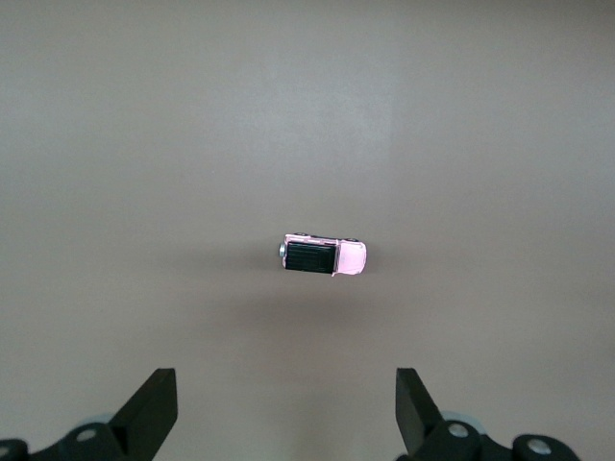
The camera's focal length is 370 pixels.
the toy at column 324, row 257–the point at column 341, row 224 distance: 2.8 inches
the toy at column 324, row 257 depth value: 21.3 inches
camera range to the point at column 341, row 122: 21.9 inches
